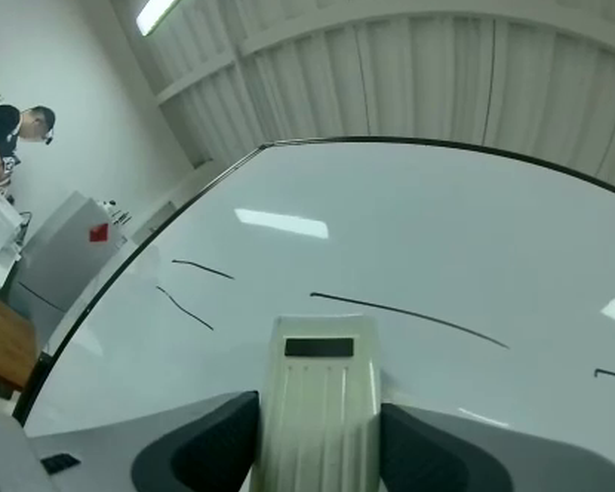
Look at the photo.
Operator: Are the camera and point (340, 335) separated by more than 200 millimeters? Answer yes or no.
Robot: no
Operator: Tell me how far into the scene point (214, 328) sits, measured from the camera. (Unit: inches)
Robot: From the lens, point (214, 328) is about 6.1 inches away.
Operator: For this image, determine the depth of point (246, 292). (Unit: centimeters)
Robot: From where the picture was taken, point (246, 292) is about 16.9 centimeters away.
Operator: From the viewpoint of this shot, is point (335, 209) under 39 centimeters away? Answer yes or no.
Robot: yes
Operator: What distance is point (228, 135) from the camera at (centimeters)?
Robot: The depth of point (228, 135) is 177.2 centimeters.
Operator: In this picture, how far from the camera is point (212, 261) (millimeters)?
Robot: From the viewpoint of this photo, point (212, 261) is 212 millimeters away.
